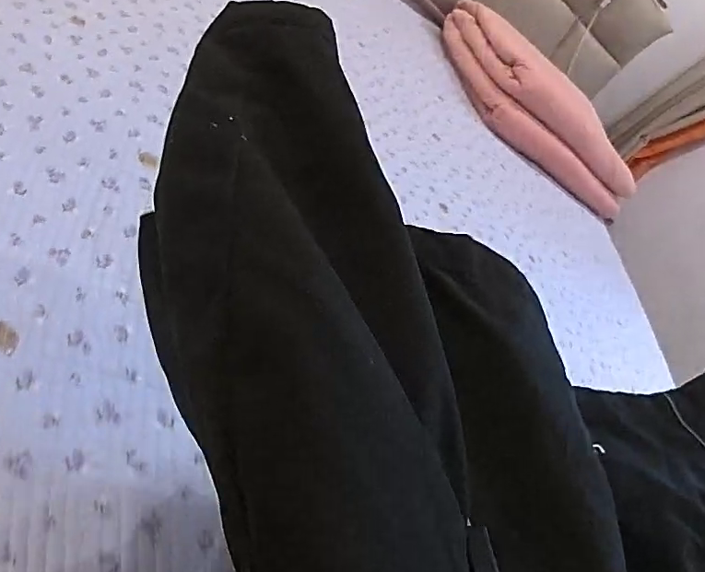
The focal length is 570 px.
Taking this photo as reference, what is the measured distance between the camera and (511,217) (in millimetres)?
958

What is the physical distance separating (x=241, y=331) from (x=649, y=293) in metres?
2.220

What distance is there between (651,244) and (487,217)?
1538 millimetres

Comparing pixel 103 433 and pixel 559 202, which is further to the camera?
pixel 559 202

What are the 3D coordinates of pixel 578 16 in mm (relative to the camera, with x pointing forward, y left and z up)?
(1615, -696, 914)

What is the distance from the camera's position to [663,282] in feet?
6.467

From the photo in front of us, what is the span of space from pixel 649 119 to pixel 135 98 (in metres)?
2.175

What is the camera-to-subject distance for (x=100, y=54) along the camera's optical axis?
1.545ft

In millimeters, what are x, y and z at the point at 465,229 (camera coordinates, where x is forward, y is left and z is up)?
(781, -155, 80)

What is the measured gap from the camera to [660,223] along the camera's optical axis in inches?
80.64

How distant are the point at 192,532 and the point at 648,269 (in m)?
2.160

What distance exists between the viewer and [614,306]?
3.699ft

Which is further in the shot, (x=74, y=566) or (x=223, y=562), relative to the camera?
(x=223, y=562)

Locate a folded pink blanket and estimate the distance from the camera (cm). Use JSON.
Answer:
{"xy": [546, 105], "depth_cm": 123.0}

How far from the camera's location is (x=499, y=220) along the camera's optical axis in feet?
2.941

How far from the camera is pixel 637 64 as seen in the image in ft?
6.401

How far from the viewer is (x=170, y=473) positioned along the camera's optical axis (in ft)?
0.965

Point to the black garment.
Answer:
(323,353)

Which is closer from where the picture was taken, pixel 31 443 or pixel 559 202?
pixel 31 443
